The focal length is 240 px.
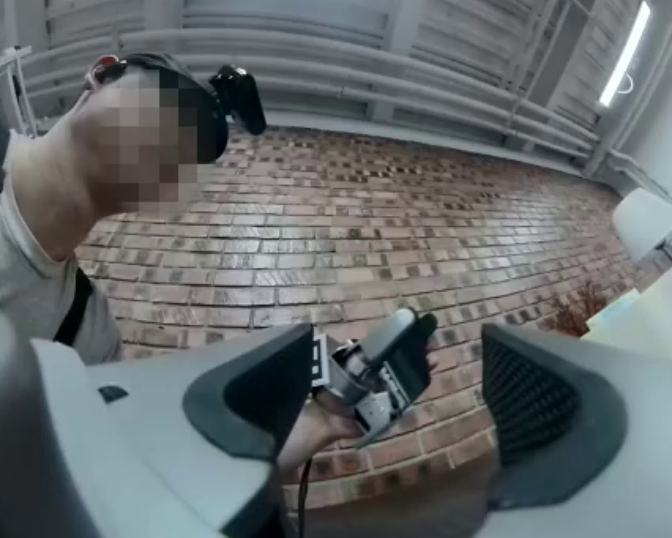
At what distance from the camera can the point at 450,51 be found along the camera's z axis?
4.033ft

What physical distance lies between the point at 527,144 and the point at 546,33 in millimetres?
1146

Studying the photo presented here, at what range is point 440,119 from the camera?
173.9cm

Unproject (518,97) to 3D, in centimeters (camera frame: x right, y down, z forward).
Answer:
(142.0, -133.9, 120.4)

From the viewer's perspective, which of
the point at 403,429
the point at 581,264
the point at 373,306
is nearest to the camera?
the point at 403,429

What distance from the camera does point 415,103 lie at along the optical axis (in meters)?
1.290

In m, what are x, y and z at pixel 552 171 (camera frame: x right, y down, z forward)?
(2.171, -0.903, 1.625)

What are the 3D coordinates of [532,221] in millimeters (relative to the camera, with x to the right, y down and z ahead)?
(1092, -221, 1030)

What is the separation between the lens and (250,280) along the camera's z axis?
696mm

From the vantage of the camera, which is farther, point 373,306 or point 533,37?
point 533,37

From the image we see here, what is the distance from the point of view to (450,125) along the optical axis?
1.789 meters

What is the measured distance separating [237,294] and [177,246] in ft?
0.889

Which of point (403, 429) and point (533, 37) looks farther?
point (533, 37)

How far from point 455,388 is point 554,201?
1.634 m

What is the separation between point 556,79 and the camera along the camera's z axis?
3.652 feet

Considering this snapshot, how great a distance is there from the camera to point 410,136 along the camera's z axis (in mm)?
1449

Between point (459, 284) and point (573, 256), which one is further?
point (573, 256)

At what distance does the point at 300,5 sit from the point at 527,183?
2129 millimetres

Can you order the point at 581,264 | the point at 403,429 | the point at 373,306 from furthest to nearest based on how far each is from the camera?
the point at 581,264 → the point at 373,306 → the point at 403,429

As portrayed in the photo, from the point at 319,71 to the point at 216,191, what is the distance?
3.098 ft

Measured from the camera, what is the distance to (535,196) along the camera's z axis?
1.216 metres

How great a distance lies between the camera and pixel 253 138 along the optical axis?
3.791 ft

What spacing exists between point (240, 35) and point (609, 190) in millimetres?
4388
